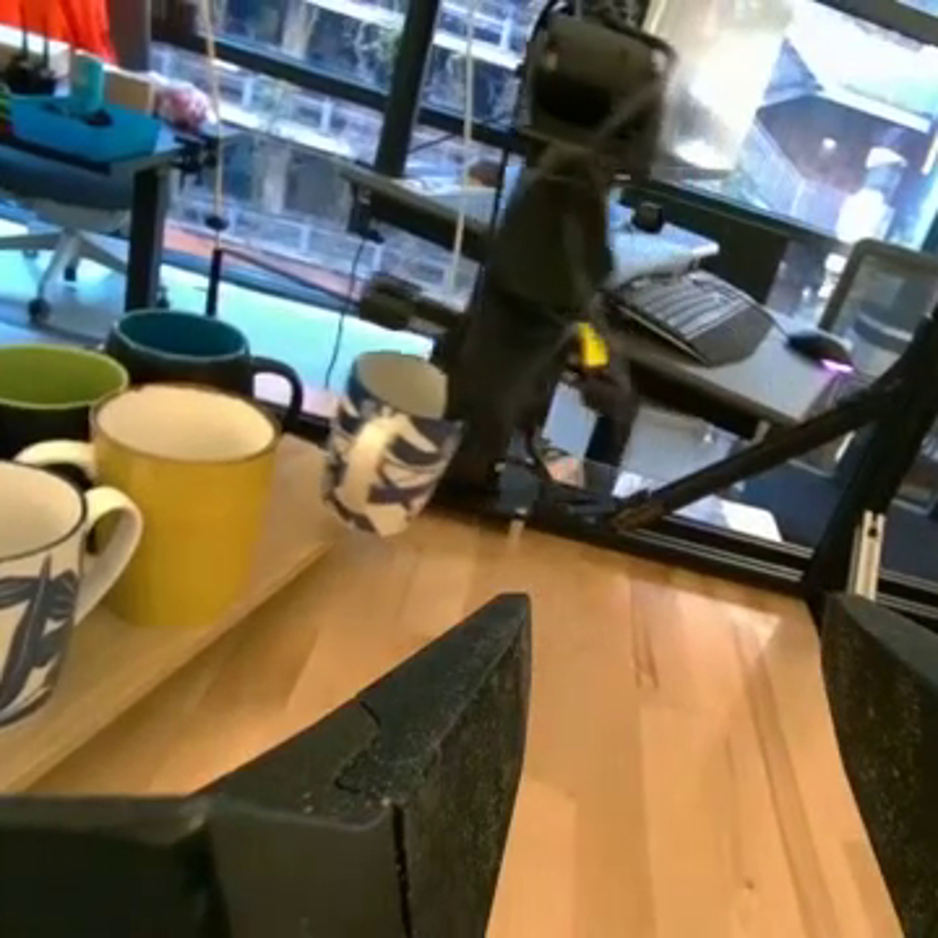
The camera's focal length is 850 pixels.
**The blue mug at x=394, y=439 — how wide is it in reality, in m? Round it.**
I'd put it at 0.08 meters.

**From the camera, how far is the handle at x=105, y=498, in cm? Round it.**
Looks like 42 centimeters.

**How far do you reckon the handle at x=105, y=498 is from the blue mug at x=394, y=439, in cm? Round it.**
Looks like 16 centimeters.

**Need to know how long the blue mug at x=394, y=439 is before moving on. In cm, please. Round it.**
That's around 12 centimeters.

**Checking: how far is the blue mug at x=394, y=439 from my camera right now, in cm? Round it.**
Close to 53 centimeters.

